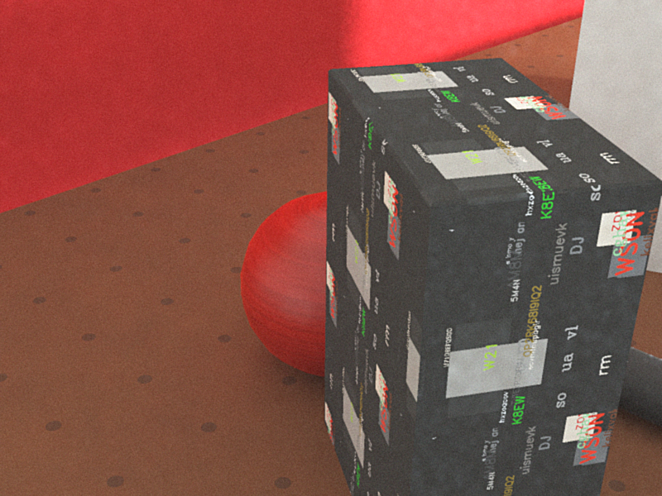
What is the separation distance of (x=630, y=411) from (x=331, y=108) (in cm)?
17.8

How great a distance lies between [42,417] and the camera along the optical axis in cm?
37.2

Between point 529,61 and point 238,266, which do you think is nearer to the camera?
point 238,266

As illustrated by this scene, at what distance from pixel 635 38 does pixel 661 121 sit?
0.043 m

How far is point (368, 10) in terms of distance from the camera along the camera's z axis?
2.555 feet

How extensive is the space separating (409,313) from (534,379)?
0.130 feet

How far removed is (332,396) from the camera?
1.149 feet

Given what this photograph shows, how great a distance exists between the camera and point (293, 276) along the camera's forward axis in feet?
1.173

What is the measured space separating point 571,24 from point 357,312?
676 mm

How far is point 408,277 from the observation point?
238mm

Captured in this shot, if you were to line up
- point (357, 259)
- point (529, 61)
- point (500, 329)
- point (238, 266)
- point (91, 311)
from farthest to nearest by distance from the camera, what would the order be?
point (529, 61) → point (238, 266) → point (91, 311) → point (357, 259) → point (500, 329)

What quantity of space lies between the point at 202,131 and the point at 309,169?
142 mm

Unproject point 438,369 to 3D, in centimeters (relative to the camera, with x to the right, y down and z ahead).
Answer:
(2.8, 3.1, 23.9)

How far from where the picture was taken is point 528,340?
0.792ft

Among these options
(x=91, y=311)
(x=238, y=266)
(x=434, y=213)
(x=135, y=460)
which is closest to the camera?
(x=434, y=213)

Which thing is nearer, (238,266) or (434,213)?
(434,213)

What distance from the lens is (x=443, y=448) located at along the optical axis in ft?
0.830

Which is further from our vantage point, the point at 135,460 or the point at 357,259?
the point at 135,460

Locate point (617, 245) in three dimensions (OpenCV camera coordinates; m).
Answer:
(0.072, -0.001, 0.233)

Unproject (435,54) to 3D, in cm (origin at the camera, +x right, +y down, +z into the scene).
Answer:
(9.8, -18.1, 86.6)

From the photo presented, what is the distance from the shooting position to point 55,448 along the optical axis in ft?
1.169

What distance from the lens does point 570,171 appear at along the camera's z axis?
0.231 m
